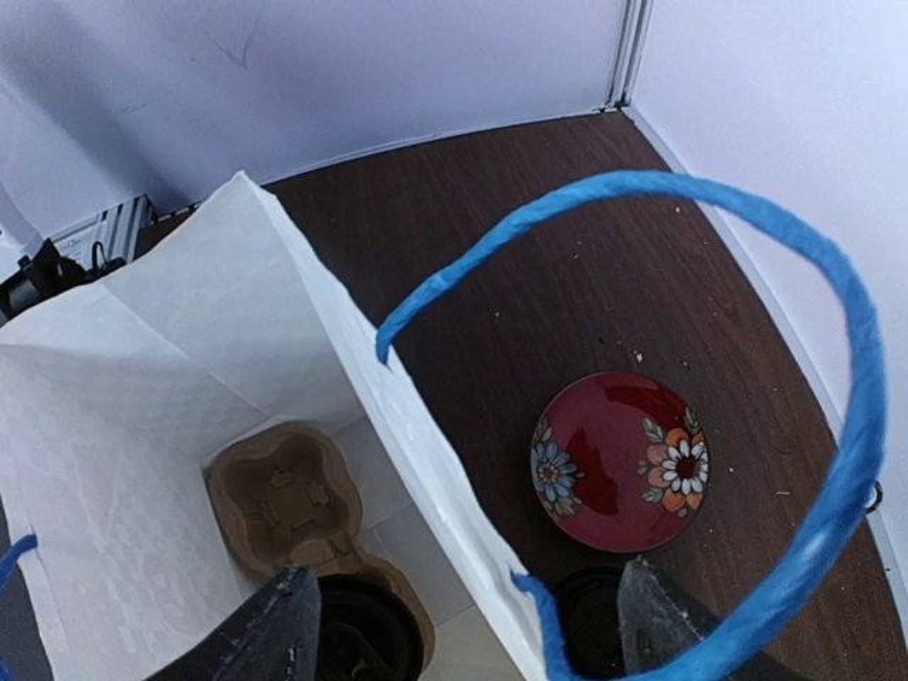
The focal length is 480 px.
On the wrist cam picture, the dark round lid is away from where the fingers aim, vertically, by 19.0 centimetres down.
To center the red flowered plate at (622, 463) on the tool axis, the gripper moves 13.2 centimetres right and 16.2 centimetres down.
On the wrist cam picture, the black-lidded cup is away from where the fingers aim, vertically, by 14.6 centimetres down.
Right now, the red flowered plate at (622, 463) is 32.1 centimetres from the gripper tips.
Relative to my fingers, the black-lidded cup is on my left.
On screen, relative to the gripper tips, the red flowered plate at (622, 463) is higher.
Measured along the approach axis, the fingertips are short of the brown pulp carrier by 22.0 centimetres.
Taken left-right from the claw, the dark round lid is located 7.7 centimetres right.
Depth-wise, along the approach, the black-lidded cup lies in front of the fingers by 7.7 centimetres.
